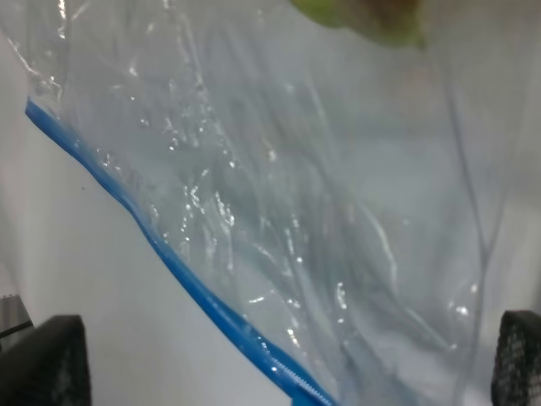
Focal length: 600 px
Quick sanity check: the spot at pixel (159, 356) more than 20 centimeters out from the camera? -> Yes
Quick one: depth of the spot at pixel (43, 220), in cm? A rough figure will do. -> Approximately 46 centimeters
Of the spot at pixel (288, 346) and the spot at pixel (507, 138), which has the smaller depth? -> The spot at pixel (507, 138)
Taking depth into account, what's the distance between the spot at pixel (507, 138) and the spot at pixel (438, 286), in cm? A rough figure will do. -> Approximately 4 centimeters
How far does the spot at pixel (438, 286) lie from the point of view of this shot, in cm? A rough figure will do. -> Approximately 15 centimeters
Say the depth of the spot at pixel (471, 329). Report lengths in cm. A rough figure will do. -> Approximately 14 centimeters
